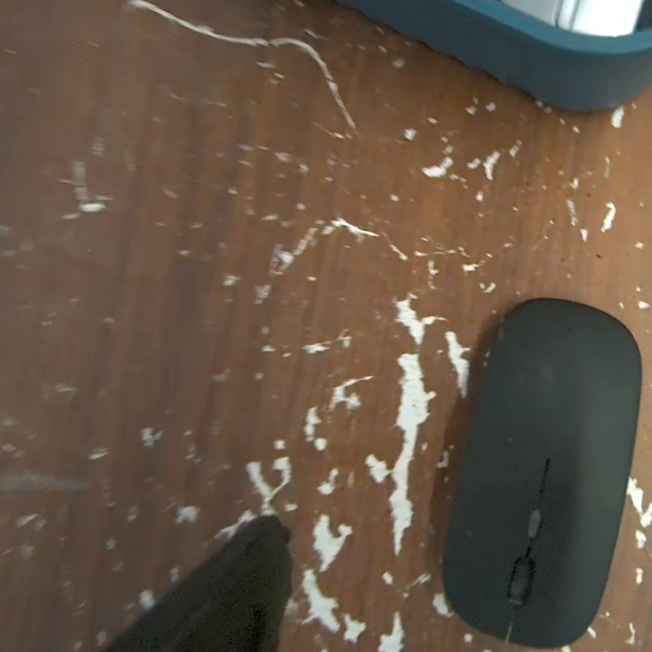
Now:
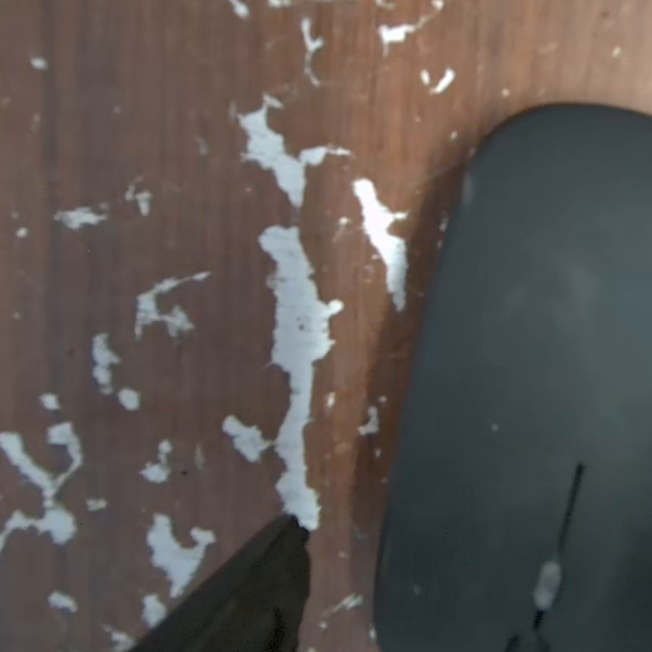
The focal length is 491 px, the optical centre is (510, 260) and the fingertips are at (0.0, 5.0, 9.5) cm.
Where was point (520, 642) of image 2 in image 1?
[520, 562]
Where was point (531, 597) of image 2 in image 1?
[526, 532]
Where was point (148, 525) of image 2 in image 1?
[316, 521]
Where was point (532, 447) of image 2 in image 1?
[526, 449]
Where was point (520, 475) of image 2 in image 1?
[520, 464]
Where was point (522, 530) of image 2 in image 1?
[521, 493]
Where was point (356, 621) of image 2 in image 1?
[426, 591]
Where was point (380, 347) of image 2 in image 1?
[452, 417]
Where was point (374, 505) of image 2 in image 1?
[442, 512]
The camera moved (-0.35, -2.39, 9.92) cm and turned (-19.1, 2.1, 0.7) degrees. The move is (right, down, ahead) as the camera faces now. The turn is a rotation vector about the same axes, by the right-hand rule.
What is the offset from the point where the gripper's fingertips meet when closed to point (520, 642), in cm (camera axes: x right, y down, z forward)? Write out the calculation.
In image 1: (520, 562)
Lens distortion: small
With the camera's turn undone = (520, 562) rotated by (19.1, -2.1, -0.7) degrees = (504, 369)
Shift in y = 369 - 642 = -273 px
Pixels from centre = 369 - 260 = 109 px
Depth = (focal length × move down - pixels from centre × move ahead) / shift = (491 × (-2.39) - 109 × 9.92) / (-273) = (-1173.49 - 1081.28) / (-273) = -2254.77 / (-273) = 8.3 cm
Right of the camera ≈ 0.2 cm
Down from the camera ≈ 6.0 cm
Offset = (right, down, depth) - fingertips = (0.2, 6.0, 8.3) - (0.0, 5.0, 9.5) = (0.2, 1.0, -1.2) cm
If I closed now, would that point be between the fingertips? yes
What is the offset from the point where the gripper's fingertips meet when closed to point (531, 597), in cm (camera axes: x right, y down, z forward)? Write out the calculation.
In image 1: (526, 532)
Lens distortion: small
With the camera's turn undone = (526, 532) rotated by (19.1, -2.1, -0.7) degrees = (509, 345)
Shift in y = 345 - 597 = -252 px
Pixels from centre = 345 - 260 = 85 px
Depth = (focal length × move down - pixels from centre × move ahead) / shift = (491 × (-2.39) - 85 × 9.92) / (-252) = (-1173.49 - 843.2) / (-252) = -2016.69 / (-252) = 8.0 cm
Right of the camera ≈ 0.3 cm
Down from the camera ≈ 5.1 cm
Offset = (right, down, depth) - fingertips = (0.3, 5.1, 8.0) - (0.0, 5.0, 9.5) = (0.3, 0.1, -1.5) cm
If I closed now, would that point be between the fingertips? yes
